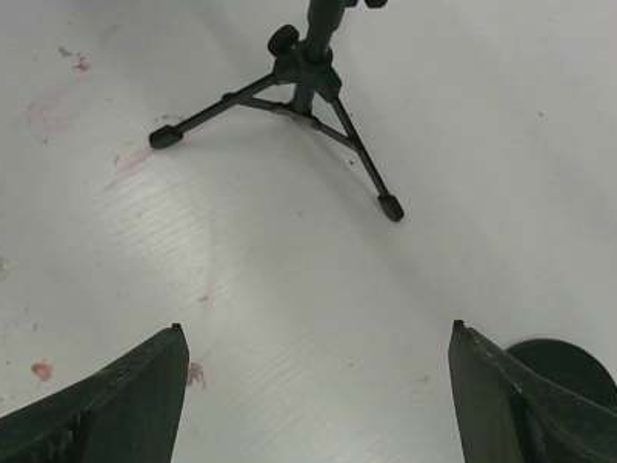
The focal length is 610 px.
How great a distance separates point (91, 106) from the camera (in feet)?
1.406

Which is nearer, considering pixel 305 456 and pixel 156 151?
pixel 305 456

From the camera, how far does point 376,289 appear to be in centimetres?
42.0

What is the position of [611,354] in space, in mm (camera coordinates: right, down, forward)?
(225, 91, 430)

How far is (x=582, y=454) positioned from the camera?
0.225 ft

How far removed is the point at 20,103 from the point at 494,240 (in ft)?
1.135

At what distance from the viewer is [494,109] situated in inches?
18.56

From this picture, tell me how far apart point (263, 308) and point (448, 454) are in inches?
6.27

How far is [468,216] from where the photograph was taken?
1.459 feet

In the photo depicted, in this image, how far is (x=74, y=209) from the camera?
16.06 inches

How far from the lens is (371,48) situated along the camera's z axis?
47.1 centimetres

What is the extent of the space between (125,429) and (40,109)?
37.0 cm

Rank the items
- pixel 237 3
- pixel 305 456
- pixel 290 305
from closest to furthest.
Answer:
pixel 305 456, pixel 290 305, pixel 237 3

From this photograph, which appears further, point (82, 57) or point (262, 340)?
point (82, 57)

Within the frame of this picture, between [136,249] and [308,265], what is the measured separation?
0.115m

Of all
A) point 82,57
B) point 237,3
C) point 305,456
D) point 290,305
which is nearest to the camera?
point 305,456

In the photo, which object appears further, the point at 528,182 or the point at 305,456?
the point at 528,182

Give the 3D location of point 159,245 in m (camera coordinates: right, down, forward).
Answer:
(-0.099, 0.010, 0.409)

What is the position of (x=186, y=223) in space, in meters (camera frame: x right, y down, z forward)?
(-0.082, -0.005, 0.416)

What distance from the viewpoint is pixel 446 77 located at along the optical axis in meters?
0.473

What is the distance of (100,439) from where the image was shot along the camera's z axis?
0.095 m

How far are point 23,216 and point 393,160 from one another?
0.838ft

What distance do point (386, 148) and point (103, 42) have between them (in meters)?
0.216
